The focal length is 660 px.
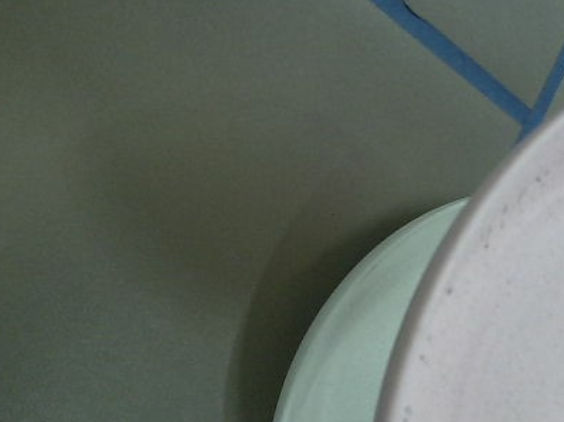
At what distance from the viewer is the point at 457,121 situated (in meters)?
0.311

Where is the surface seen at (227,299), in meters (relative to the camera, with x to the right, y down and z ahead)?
(-0.022, 0.037, 0.278)

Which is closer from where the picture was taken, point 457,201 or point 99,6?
point 99,6

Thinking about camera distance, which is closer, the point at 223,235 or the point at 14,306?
the point at 14,306

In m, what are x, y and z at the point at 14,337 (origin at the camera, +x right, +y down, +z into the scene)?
(-0.095, 0.045, 0.245)

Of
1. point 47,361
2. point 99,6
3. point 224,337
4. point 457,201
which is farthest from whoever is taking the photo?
point 457,201

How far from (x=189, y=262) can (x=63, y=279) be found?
47 mm

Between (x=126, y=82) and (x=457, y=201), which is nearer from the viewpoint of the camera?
(x=126, y=82)

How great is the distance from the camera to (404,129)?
0.978 ft

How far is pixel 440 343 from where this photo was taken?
0.175 metres

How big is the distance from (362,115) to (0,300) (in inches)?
6.28

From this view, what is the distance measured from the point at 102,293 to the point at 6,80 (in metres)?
0.085

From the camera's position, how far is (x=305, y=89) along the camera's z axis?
272 mm

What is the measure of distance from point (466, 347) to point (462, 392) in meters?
0.012

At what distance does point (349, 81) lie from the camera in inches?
11.02

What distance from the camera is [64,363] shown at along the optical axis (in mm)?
255

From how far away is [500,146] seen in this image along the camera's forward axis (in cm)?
32.8

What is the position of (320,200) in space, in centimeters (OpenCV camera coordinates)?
(1.7, -0.5, 28.7)

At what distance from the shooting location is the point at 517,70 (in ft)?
1.053

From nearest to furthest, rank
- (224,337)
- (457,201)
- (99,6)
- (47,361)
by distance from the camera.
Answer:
(99,6)
(47,361)
(224,337)
(457,201)

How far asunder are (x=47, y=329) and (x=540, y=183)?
17.9 centimetres

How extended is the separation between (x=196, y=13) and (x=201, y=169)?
0.059 metres

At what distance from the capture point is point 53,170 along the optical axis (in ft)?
0.776
